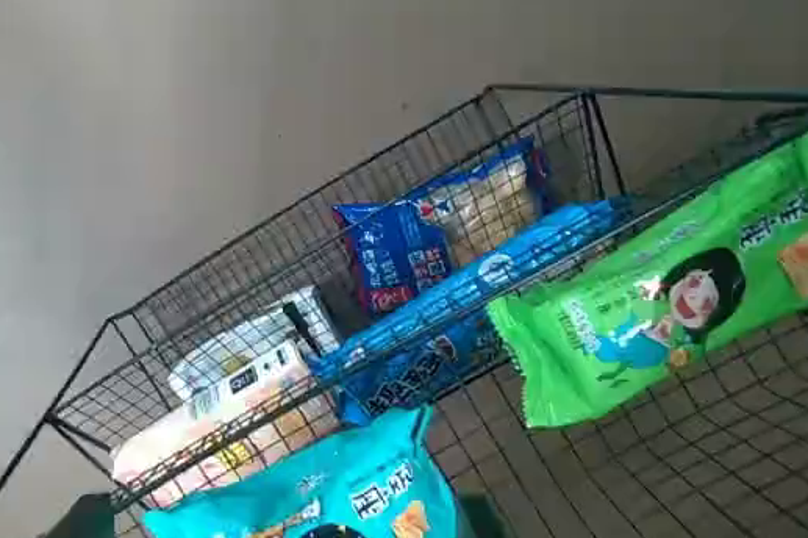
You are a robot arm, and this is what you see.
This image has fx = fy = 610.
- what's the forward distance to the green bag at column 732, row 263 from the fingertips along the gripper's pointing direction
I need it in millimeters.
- Something like 52mm.
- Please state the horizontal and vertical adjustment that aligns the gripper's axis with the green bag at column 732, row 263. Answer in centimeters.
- Go 14.5cm right and 5.8cm up.
